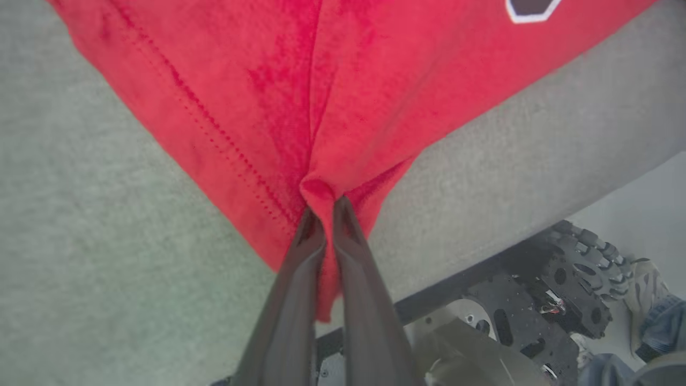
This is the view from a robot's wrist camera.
**Is point (436, 145) farther from the camera than point (336, 126), or is it the other way around?**
Point (436, 145).

**What's the range from the camera to point (217, 170)? Roughly is fine. Don't use digits.**
Four inches.

**what's the gap in depth from point (47, 235) to point (439, 206)
Roughly is fine. Don't use digits.**
Two inches.

**I'd like the distance from the camera to point (613, 68). Roughly is fine. Don't use digits.**
Six inches.

